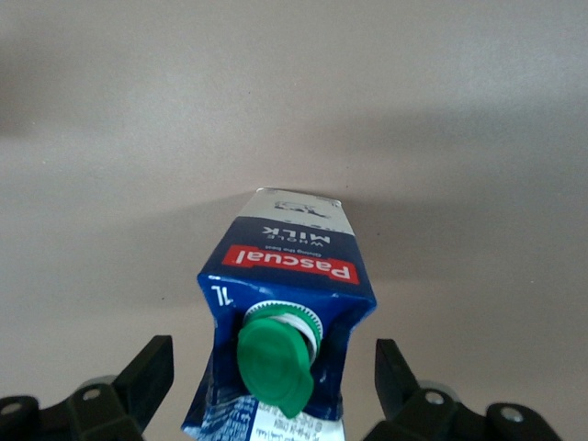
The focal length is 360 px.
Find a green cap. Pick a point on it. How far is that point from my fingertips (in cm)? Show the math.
Where the fingertips would meet: pixel (274, 359), depth ≈ 16.4 cm
Green cap: pixel (272, 349), depth ≈ 11.8 cm
Ahead = object depth - fingertip depth = 11.8 - 16.4 = -4.6 cm
Right of the fingertips ≈ 0.2 cm
Down from the fingertips ≈ -2.1 cm
Straight-line distance = √(ahead² + right² + down²) = √((-4.6)² + 0.2² + (-2.1)²) = 5.1 cm
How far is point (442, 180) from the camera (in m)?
0.308
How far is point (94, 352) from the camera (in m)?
0.360
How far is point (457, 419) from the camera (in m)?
0.100
